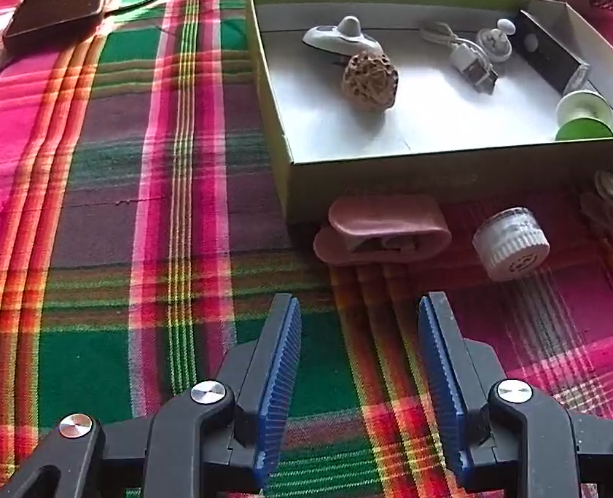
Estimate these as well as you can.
**Is the camera more than 6.1 cm away from the pink case at (x=384, y=232)? (Y/N)**
Y

**In terms of depth, which comes first from the camera: pixel (x=143, y=149) or pixel (x=95, y=367)?**
pixel (x=95, y=367)

**Depth estimate for pixel (x=49, y=143), please.**
19.5 cm

**Is pixel (x=194, y=35) at a shallower depth than pixel (x=274, y=248)? (Y/N)**
N

**Does pixel (x=460, y=257) fall at a range of less than 9 cm from the camera? (Y/N)**
N

**How far is the pink case at (x=384, y=232) from pixel (x=274, y=248)?**
4.5 cm

**What's the spatial distance between pixel (x=460, y=257) and pixel (x=143, y=149)?**
14.8 cm

